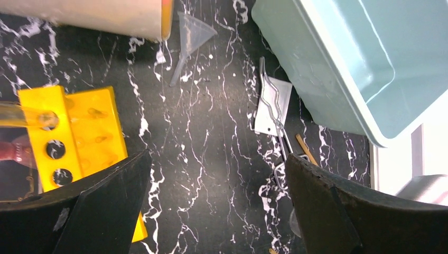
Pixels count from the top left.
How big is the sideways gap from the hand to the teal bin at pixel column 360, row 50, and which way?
274 mm right.
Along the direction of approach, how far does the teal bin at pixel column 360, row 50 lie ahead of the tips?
317 mm.
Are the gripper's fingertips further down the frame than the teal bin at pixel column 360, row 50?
Yes.
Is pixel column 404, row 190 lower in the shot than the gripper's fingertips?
Yes.
